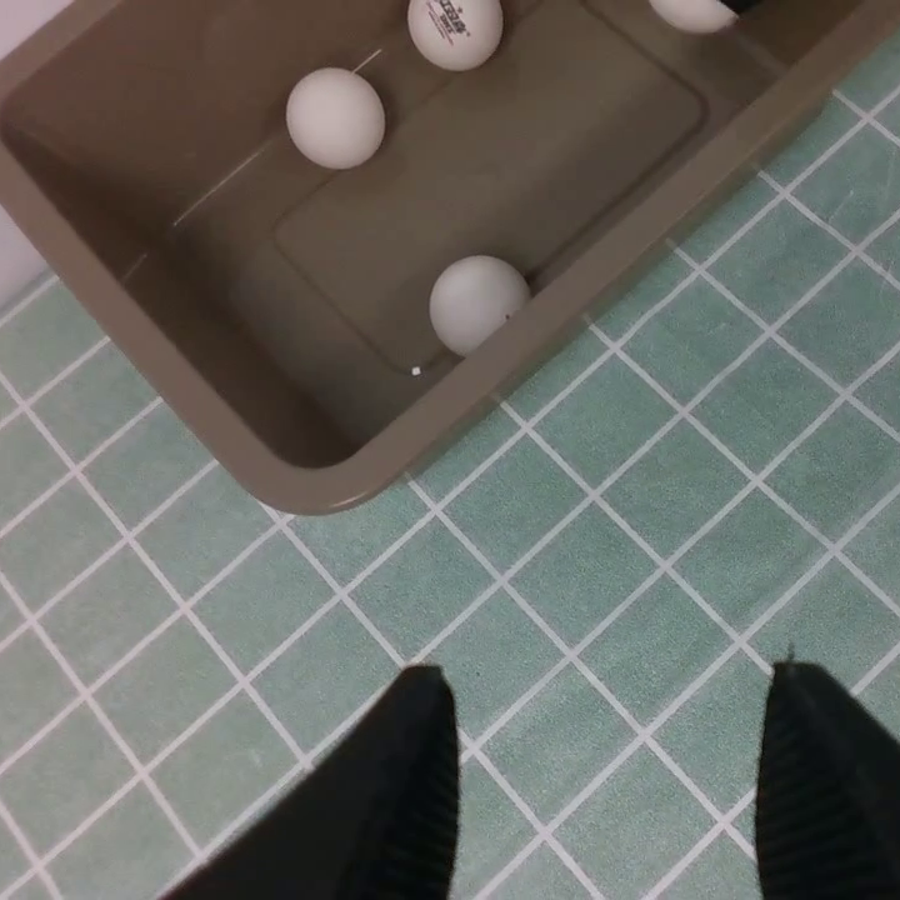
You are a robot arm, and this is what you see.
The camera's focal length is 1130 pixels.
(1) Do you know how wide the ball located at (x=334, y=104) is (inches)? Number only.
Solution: 1.5
